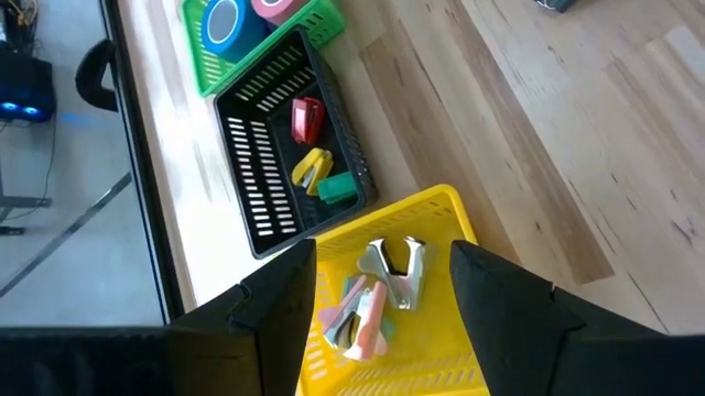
**How far does the TCP still need to travel forward to reach the level of the yellow bin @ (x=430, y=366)? I need it in cm. Number only.**
9.2

**The blue tape sits on which side of the fingers, left or right?**
left

**Distance and direction, both horizontal and vertical, from the gripper's aim to the yellow bin? I need it in cm.**
4.1 right and 13.3 down

